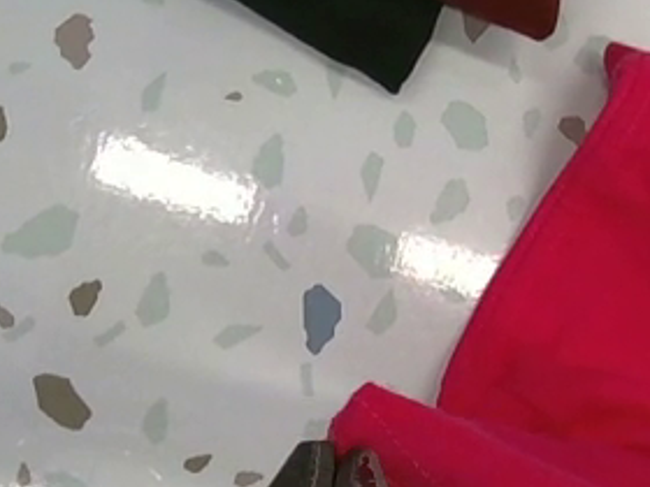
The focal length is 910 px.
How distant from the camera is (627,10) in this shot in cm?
30.1

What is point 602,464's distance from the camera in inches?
11.02

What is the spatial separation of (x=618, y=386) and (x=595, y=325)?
0.021 m

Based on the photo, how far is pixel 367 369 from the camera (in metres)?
0.288

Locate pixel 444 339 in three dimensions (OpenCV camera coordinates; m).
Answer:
(0.039, 0.031, 0.290)

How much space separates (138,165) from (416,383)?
0.112 m

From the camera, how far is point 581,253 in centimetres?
28.9

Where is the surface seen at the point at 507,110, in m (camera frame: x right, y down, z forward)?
(0.060, -0.043, 0.297)

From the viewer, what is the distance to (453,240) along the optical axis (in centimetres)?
29.3

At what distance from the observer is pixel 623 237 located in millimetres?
289

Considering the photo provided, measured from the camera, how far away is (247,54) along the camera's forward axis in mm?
296

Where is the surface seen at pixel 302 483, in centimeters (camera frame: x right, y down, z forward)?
(-0.3, 3.2, 11.9)

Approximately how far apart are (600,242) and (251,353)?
11.8 centimetres

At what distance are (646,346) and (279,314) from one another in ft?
0.390

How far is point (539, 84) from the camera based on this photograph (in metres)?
0.298

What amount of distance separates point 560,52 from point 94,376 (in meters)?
0.183

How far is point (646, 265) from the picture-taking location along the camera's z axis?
0.288 meters

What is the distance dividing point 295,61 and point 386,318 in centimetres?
8.7
